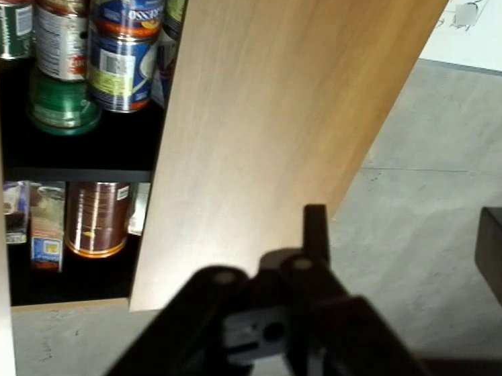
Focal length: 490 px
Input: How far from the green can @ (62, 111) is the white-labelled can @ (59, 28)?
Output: 10.5cm
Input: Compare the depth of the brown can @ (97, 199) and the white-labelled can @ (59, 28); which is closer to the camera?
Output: The white-labelled can
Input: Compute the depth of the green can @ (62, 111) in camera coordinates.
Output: 62.4cm
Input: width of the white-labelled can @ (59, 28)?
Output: 5.9cm
